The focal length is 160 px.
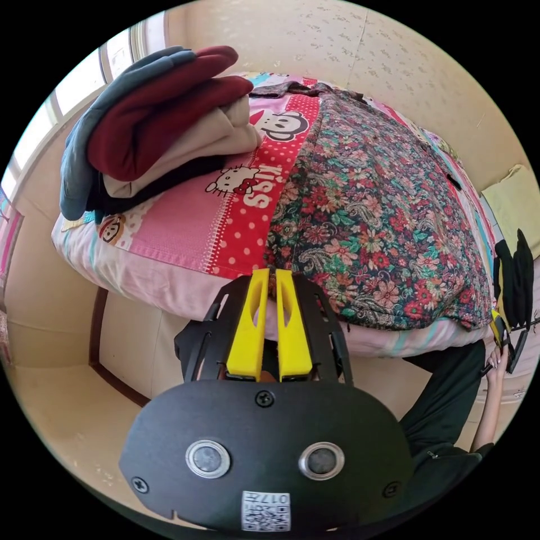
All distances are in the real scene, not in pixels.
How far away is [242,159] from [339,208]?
0.22 m

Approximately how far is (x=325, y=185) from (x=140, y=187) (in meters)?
0.33

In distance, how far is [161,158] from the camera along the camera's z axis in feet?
0.54

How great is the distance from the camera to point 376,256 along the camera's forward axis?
0.659ft

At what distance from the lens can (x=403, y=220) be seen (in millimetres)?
223

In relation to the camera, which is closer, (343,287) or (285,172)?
(343,287)

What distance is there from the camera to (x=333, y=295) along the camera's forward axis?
184 mm

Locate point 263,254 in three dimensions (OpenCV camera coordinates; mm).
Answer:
(-11, -27, 196)

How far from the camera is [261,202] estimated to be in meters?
0.22

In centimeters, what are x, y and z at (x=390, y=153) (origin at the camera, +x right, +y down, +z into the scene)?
(35.1, -36.5, 31.0)

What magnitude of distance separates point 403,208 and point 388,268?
15.3 centimetres

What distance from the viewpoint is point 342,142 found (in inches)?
11.50

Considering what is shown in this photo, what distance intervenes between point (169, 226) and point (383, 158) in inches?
20.13

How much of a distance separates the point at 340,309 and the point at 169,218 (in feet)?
0.90

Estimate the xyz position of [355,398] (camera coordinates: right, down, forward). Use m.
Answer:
(0.031, 0.046, 0.044)

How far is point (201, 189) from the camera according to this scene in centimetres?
23.0

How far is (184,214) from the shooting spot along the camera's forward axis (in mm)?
209

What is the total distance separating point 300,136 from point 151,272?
43.5 centimetres

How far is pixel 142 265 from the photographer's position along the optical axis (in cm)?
18.9
